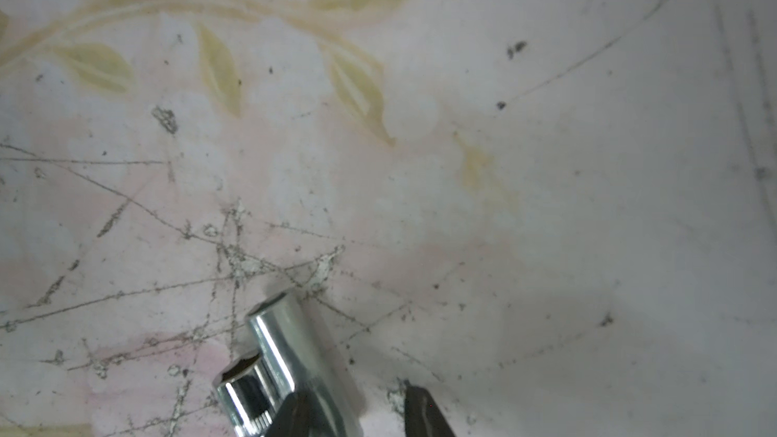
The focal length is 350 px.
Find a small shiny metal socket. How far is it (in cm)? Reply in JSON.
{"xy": [281, 326], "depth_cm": 9.9}
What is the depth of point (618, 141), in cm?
9.1
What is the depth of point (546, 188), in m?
0.095
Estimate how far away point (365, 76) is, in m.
0.100
